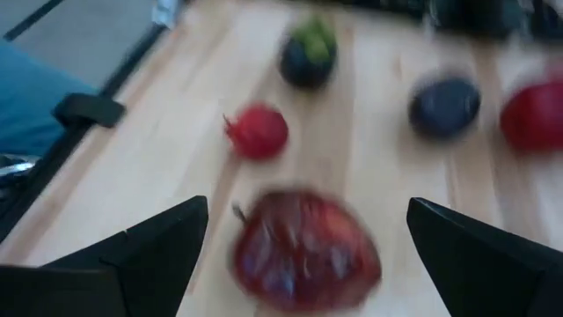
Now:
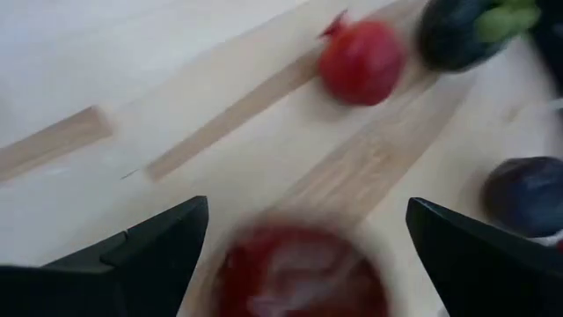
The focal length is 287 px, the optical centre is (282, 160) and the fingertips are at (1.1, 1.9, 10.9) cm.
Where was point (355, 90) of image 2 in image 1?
[266, 149]
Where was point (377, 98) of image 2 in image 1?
[283, 143]
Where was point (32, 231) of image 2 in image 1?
out of view
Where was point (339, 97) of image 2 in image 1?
[263, 158]
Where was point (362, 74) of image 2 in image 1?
[261, 140]
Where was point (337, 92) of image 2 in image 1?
[260, 157]
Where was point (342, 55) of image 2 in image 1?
[243, 139]
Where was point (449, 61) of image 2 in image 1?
[317, 80]
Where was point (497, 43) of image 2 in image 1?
[329, 54]
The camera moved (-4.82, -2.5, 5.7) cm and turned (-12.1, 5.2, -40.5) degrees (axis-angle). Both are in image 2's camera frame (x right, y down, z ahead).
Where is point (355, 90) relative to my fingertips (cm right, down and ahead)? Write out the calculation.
Match in image 1: (266, 149)
Lens distortion: small
Without the rotation = (266, 149) rotated by (12.1, -5.2, 40.5) degrees = (273, 74)
Parallax in x = 273 - 355 = -82 px
Pixels from centre = 273 - 282 = -9 px
Depth = (focal length * move right - pixels from centre * move ahead) / parallax = (287 * (-4.82) - (-9) * 5.7) / (-82) = (-1383.34 - (-51.3)) / (-82) = -1332.04 / (-82) = 16.2 cm
Right of the camera = (x - centre x) * depth / focal length = (355 - 282) * 16.2 / 287 = 4.1 cm
Down from the camera = (y - centre y) * depth / focal length = (90 - 160) * 16.2 / 287 = -4.0 cm
Offset = (right, down, depth) - fingertips = (4.1, -4.0, 16.2) - (1.1, 1.9, 10.9) = (3.0, -5.9, 5.3) cm
Would the fingertips close on that exact spot? no
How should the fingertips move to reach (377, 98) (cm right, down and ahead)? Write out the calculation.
Match in image 1: (283, 143)
Lens distortion: small
Without the rotation = (283, 143) rotated by (12.1, -5.2, 40.5) degrees = (291, 81)
Parallax in x = 291 - 377 = -86 px
Pixels from centre = 291 - 282 = 9 px
Depth = (focal length * move right - pixels from centre * move ahead) / parallax = (287 * (-4.82) - 9 * 5.7) / (-86) = (-1383.34 - 51.3) / (-86) = -1434.64 / (-86) = 16.7 cm
Right of the camera = (x - centre x) * depth / focal length = (377 - 282) * 16.7 / 287 = 5.5 cm
Down from the camera = (y - centre y) * depth / focal length = (98 - 160) * 16.7 / 287 = -3.6 cm
Offset = (right, down, depth) - fingertips = (5.5, -3.6, 16.7) - (1.1, 1.9, 10.9) = (4.4, -5.5, 5.8) cm
Would the fingertips close on that exact spot? no
